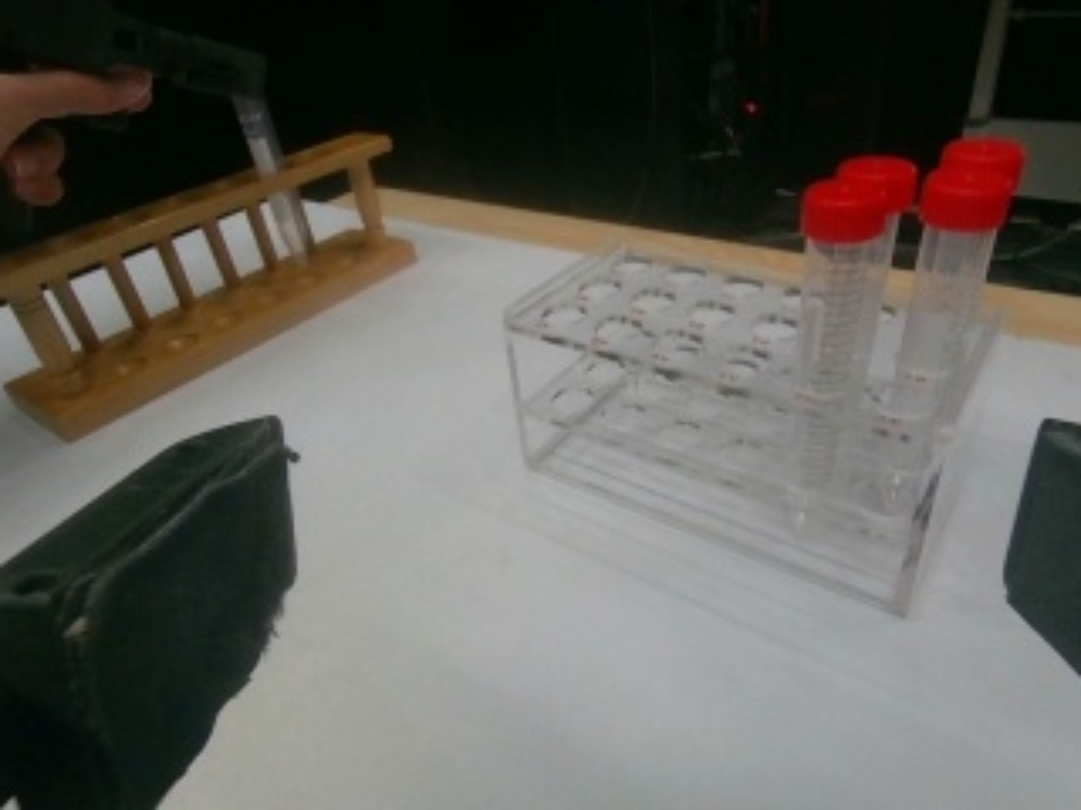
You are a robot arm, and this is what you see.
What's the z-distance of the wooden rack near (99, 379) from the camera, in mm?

380 millimeters

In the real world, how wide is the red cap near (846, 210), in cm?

2.1 centimeters

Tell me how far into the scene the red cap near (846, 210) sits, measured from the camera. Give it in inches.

7.2 inches

